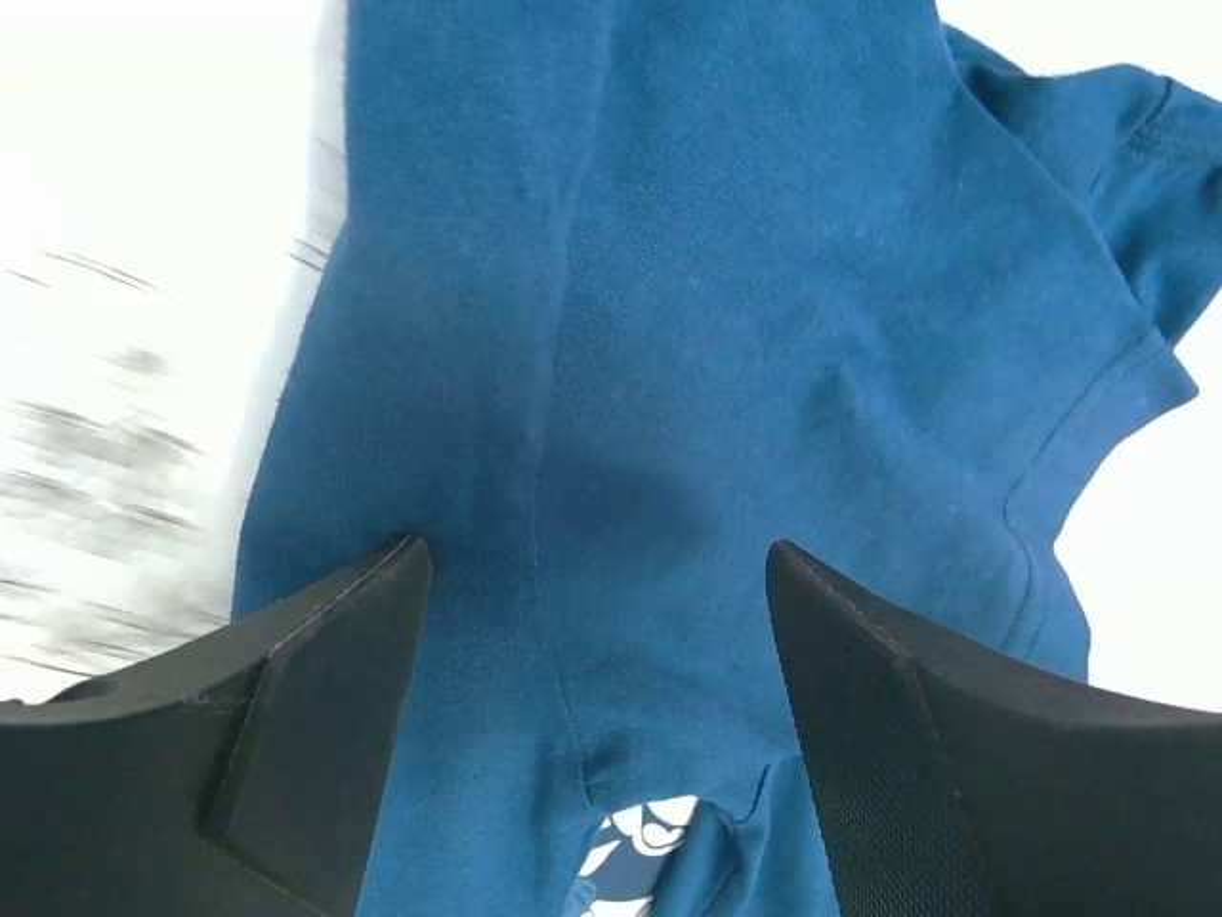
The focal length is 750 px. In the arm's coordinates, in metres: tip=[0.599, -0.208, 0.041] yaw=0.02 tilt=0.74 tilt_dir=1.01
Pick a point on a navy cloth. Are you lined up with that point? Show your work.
Navy cloth: pixel (701, 281)
Going straight down, the gripper lands at: (559, 532)
Gap right in the picture ~ 0.031 m
Gap up in the picture ~ 0.052 m
Picture right, in the arm's axes = (cos(yaw), sin(yaw)) = (cos(0.02), sin(0.02)) = (1.000, 0.020)
Picture up, in the arm's axes = (-sin(yaw), cos(yaw)) = (-0.020, 1.000)
Move = gap right * picture right + gap up * picture up = 0.031 * (1.000, 0.020) + 0.052 * (-0.020, 1.000) = (0.030, 0.053) m
Target = tip + move = (0.599, -0.208) + (0.030, 0.053) = (0.629, -0.155) m
Length of the move = sqrt(0.030**2 + 0.053**2) = 0.061 m
Lined up (within 0.02 m)? 0.061 >= 0.02, so no
